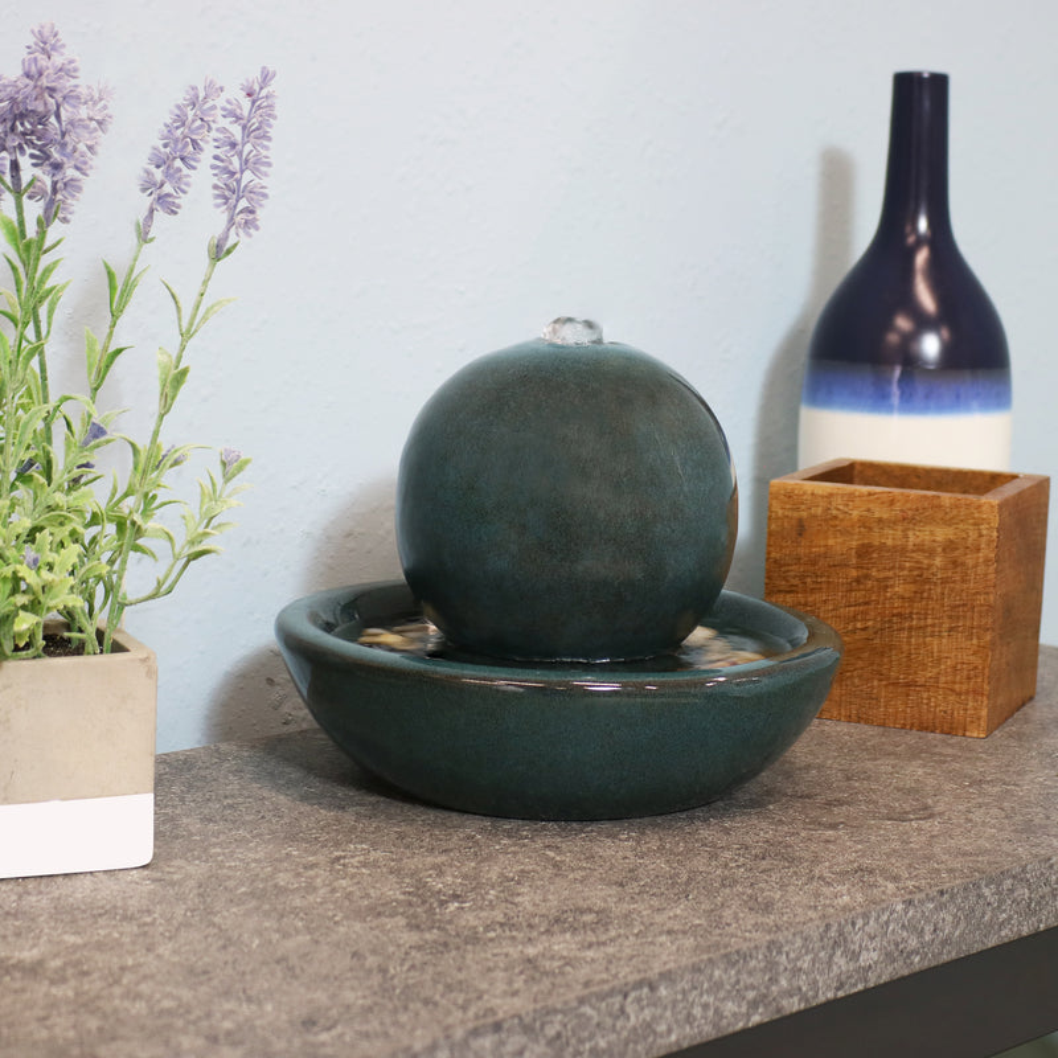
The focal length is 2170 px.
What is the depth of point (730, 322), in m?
1.06
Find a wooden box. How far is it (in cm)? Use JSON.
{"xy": [915, 586], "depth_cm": 87.9}
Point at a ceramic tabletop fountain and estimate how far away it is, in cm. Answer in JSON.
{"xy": [562, 603], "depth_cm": 75.3}
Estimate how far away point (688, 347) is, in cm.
104.1
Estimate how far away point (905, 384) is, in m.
1.00
